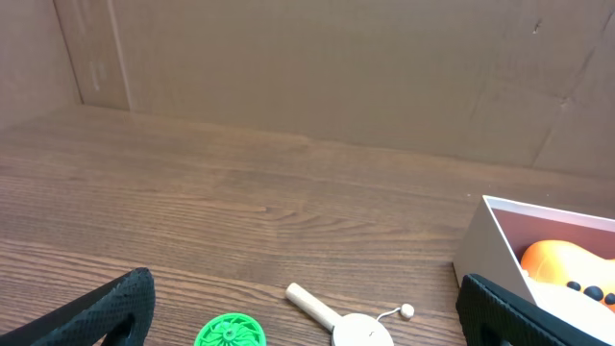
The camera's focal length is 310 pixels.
(1) If the orange toy were pushed directly away from the disc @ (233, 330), would it move to the left or right in the image?
Solution: Right
(2) Using top-left origin pixel coordinates, which of the disc or the orange toy has the maximum vertical coordinate?
Solution: The disc
(3) Which piece, left or right, would the orange toy land in if the picture were sliced top to bottom at a point between the orange toy and the disc?
Solution: Right
(4) With a dark bar growing down from the image's top, would the orange toy stay uncovered longer than the disc?
Solution: No
